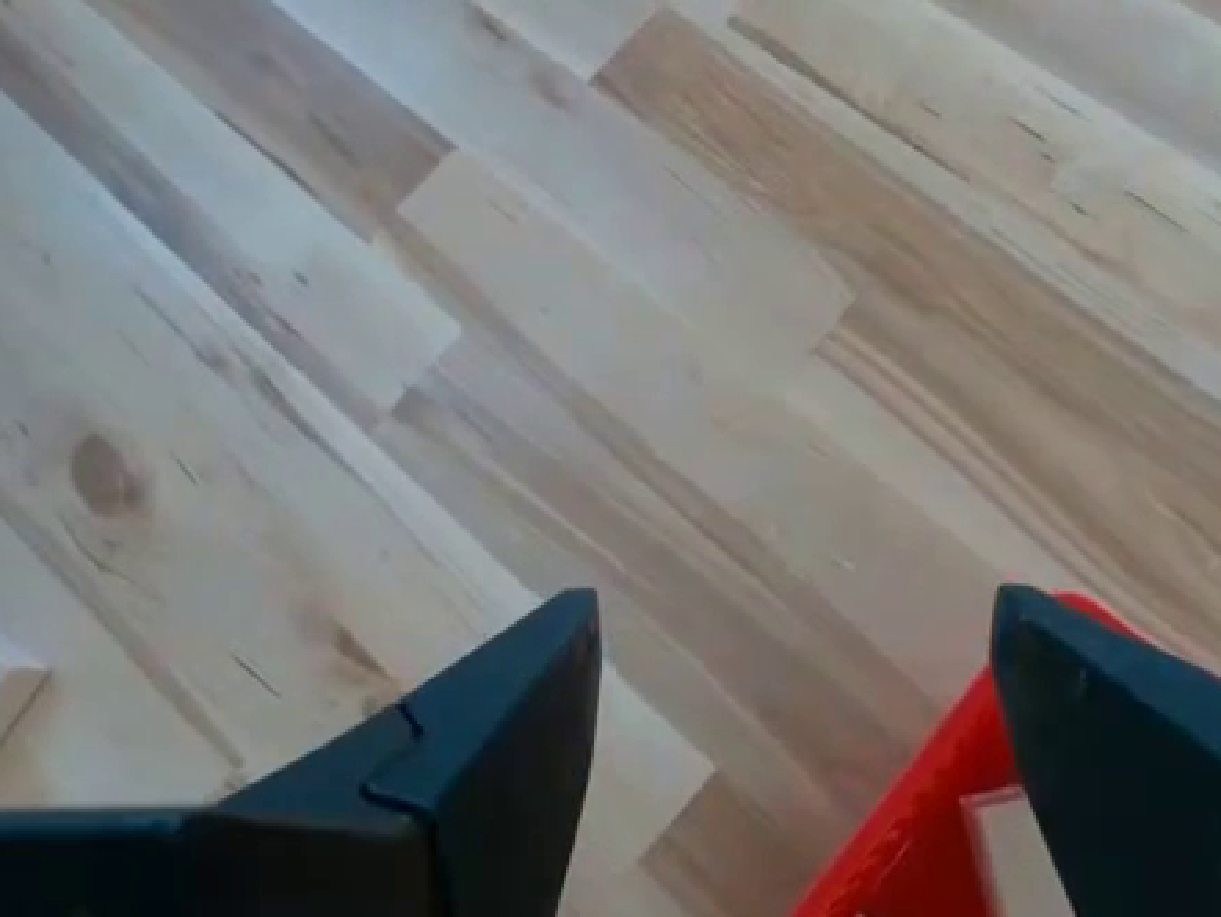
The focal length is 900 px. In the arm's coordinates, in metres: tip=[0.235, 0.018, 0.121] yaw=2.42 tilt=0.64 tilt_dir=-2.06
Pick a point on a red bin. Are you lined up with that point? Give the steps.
Red bin: at (940, 829)
Going straight down, the gripper lands at: (849, 671)
Error right in the image ≈ 0.020 m
Error up in the image ≈ -0.037 m
Image right, in the arm's axes = (cos(yaw), sin(yaw)) = (cos(2.42), sin(2.42)) = (-0.751, 0.661)
Image up, in the arm's axes = (-sin(yaw), cos(yaw)) = (-0.661, -0.751)
Move = error right * image right + error up * image up = 0.020 * (-0.751, 0.661) + (-0.037) * (-0.661, -0.751) = (0.009, 0.041) m
Goal = tip + move = (0.235, 0.018) + (0.009, 0.041) = (0.244, 0.059) m
Distance to move = sqrt(0.009^2 + 0.041^2) = 0.042 m
Lined up (within 0.02 m)? 0.042 >= 0.02, so no
